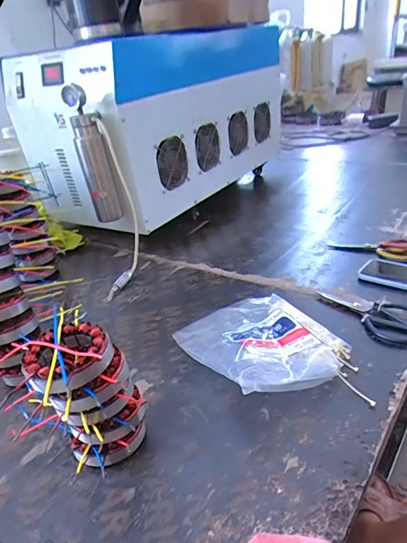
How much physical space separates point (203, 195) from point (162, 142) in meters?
0.201

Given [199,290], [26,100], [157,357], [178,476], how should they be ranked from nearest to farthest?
[178,476] < [157,357] < [199,290] < [26,100]

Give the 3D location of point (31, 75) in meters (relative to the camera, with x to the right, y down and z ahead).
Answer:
(-0.376, -0.425, 0.966)

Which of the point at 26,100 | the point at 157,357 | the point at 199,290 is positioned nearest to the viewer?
the point at 157,357

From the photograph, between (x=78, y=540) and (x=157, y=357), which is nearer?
(x=78, y=540)

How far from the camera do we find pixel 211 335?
63.3 cm

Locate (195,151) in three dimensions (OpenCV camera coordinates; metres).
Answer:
(-0.018, -0.304, 1.082)

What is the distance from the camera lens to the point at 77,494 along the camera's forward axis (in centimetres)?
42.1

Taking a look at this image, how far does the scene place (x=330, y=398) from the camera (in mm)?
494

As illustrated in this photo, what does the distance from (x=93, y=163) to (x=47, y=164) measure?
0.224 metres

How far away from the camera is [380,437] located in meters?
0.429

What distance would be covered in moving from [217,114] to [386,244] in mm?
573

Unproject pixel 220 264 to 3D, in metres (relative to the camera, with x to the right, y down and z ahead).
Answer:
(0.038, -0.012, 0.880)

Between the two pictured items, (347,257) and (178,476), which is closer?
(178,476)

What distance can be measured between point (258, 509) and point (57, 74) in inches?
36.54

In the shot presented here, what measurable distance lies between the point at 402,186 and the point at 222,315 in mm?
779

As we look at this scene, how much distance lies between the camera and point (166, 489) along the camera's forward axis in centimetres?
41.2

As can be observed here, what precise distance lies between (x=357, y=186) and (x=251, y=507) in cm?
105.8

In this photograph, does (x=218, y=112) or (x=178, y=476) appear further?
(x=218, y=112)

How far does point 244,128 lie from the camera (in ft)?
4.168

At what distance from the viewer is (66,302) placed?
82.1 centimetres

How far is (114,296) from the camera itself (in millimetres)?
815

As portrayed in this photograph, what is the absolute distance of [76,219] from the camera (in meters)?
1.098
